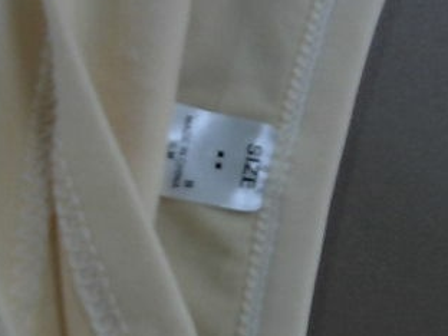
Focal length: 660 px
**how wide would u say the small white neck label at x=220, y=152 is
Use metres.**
0.02 m.

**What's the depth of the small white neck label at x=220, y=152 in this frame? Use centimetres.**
15 cm.

